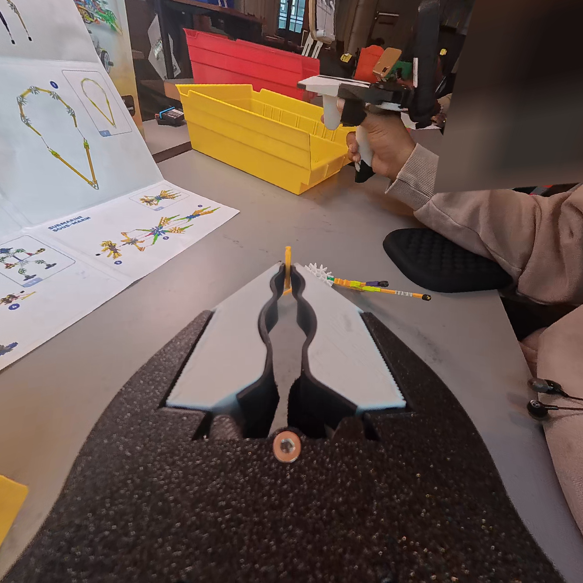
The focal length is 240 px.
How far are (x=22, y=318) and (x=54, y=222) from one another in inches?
5.69

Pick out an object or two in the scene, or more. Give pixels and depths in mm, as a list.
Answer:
- instruction sheet [94, 240]: 277 mm
- grey counter [315, 205]: 428 mm
- yellow rod [287, 257]: 148 mm

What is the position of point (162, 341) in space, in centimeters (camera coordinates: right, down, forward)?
(-10.9, 4.2, 20.7)

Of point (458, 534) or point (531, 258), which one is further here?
point (531, 258)

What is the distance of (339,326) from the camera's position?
9.0 cm

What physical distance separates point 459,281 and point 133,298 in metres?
0.37

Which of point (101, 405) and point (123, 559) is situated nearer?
point (123, 559)

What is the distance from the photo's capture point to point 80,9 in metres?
0.34

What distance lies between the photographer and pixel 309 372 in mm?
73

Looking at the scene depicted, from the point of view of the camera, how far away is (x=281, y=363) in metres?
0.21

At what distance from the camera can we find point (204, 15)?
2.32m

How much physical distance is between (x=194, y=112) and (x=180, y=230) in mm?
283

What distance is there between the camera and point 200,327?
8.9cm

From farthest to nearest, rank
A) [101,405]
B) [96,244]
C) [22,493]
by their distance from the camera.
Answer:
[96,244]
[101,405]
[22,493]

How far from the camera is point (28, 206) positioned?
26.8cm

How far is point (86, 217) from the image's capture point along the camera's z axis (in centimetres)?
30.2

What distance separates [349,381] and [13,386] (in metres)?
0.23

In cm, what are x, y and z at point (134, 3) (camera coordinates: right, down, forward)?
(-168.7, -310.4, 263.6)
